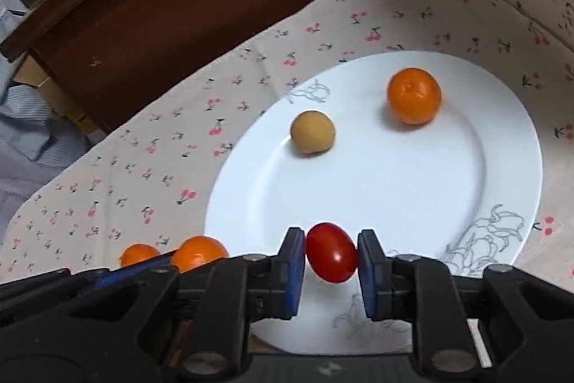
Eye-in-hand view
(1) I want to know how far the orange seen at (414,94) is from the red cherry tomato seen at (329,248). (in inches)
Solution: Around 4.9 in, point to point.
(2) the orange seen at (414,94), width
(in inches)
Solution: Just about 1.3 in.
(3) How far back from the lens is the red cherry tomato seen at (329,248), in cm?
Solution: That's 14.7 cm.
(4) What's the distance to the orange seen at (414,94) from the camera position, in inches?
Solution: Roughly 9.5 in from the viewpoint.
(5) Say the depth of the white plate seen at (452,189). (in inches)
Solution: That's 8.6 in.
